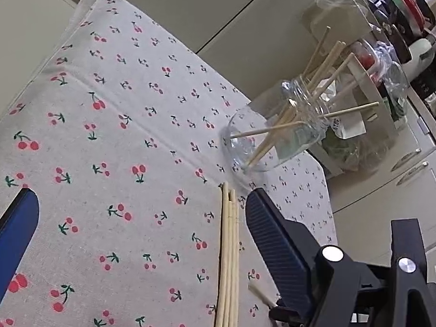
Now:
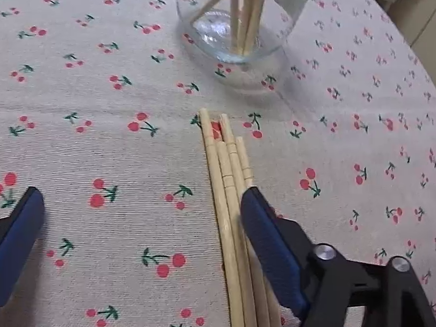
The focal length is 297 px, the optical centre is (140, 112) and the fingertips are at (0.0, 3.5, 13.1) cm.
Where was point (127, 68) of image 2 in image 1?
[198, 141]
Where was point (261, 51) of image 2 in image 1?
[254, 168]
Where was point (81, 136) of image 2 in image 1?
[176, 165]
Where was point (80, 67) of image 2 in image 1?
[177, 127]
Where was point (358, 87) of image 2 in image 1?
[291, 212]
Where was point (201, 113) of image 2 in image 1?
[225, 184]
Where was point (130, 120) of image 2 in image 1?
[196, 170]
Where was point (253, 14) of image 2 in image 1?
[264, 150]
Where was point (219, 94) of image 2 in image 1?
[231, 179]
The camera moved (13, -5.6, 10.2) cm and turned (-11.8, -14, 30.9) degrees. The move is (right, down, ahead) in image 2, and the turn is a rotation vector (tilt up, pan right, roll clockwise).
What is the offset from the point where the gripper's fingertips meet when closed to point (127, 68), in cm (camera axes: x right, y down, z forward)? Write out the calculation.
Match in image 1: (198, 141)
Lens distortion: small
With the camera's turn undone = (198, 141) rotated by (11.8, 14, -30.9) degrees = (267, 24)
Disparity in x = 267 - 127 = 140 px
Pixels from centre = 267 - 140 = 127 px
Depth = (focal length · move right - pixels from centre · move ahead) / disparity = (297 · 13 - 127 · 10.2) / 140 = (3861 - 1295.4) / 140 = 2565.6 / 140 = 18.3 cm
Right of the camera = (x - centre x) · depth / focal length = (127 - 140) · 18.3 / 297 = -0.8 cm
Down from the camera = (y - centre y) · depth / focal length = (68 - 112) · 18.3 / 297 = -2.7 cm
From the fingertips = (right, down, depth) - fingertips = (-0.8, -2.7, 18.3) - (0.0, 3.5, 13.1) = (-0.8, -6.2, 5.2) cm
Between the fingers? no
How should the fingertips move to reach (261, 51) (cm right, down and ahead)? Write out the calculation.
Match in image 1: (254, 168)
Lens distortion: too large to triangulate
Estimated depth ≈ 18.6 cm
Right of the camera ≈ 8.2 cm
Down from the camera ≈ -4.1 cm
From the fingertips = (right, down, depth) - fingertips = (8.2, -4.1, 18.6) - (0.0, 3.5, 13.1) = (8.2, -7.6, 5.5) cm
Between the fingers? no
